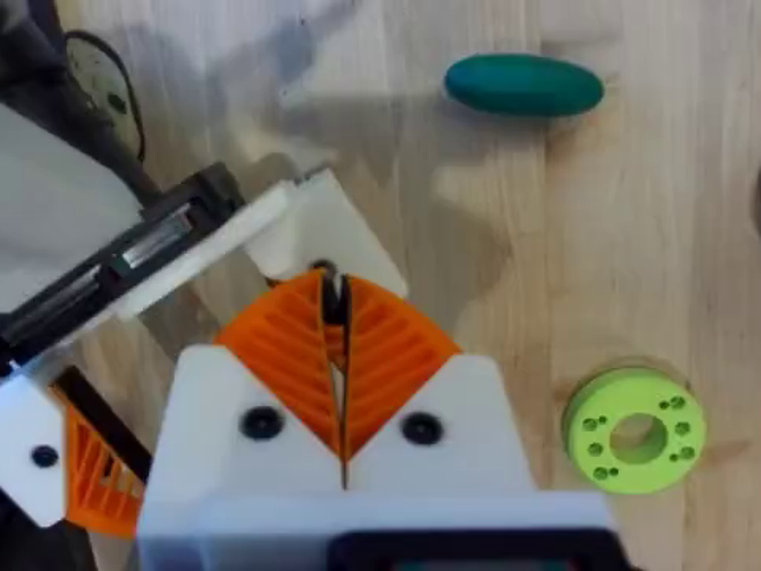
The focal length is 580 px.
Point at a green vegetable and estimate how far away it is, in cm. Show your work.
Pixel: (525, 83)
Endpoints: (444, 78), (605, 92)
Size in pixels = √((605 − 444)² + (92 − 78)²) = 162 px
Physical size ≈ 9.2 cm
Depth = focal length × physical size / size in pixels = 580 × 9.2 / 162 = 32.9 cm
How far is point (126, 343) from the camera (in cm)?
41.0
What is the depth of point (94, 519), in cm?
23.9
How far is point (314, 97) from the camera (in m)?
0.360
